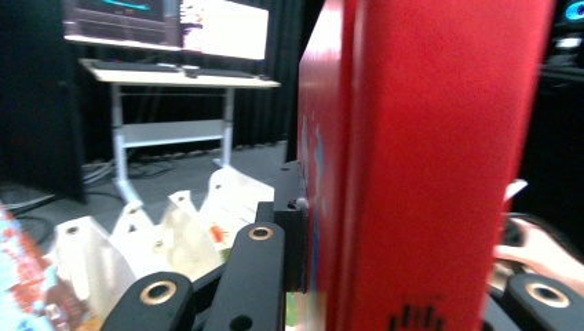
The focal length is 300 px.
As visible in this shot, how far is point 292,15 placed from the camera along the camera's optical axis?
7.998ft

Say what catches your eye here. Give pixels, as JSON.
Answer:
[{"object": "red book", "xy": [426, 159]}]

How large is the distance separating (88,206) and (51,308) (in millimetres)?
1697

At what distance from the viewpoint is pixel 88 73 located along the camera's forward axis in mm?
1676

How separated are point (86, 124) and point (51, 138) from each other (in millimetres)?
437

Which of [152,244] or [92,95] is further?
[92,95]

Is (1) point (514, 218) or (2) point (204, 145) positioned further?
(2) point (204, 145)

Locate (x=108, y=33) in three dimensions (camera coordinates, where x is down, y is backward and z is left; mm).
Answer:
(-700, -1573, 976)

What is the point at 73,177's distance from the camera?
57.68 inches

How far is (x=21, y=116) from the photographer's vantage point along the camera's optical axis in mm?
1392

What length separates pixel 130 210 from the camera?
0.968ft

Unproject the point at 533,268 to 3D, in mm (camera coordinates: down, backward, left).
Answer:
(163, -472, -384)

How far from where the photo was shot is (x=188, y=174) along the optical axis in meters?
2.225

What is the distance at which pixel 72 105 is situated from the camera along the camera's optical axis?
4.341 ft

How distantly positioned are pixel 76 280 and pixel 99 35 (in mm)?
1697

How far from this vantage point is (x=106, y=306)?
11.86 inches

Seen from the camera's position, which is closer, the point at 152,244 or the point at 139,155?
the point at 152,244

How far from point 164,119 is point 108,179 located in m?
0.531
